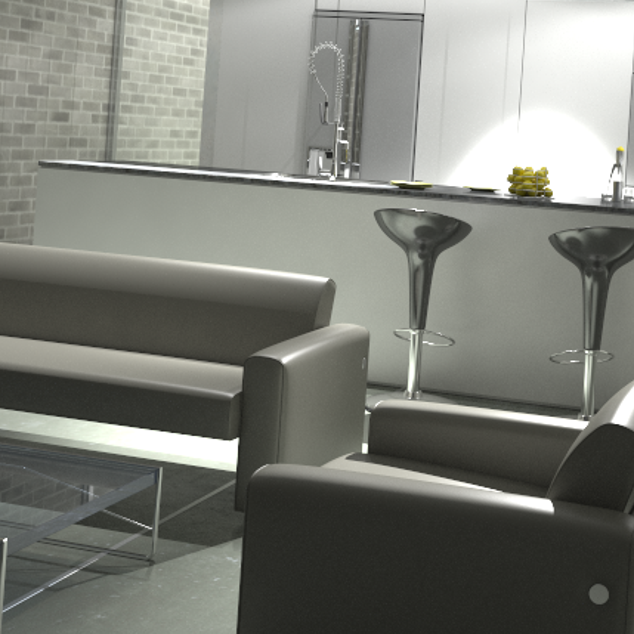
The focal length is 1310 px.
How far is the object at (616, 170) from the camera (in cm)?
679.1
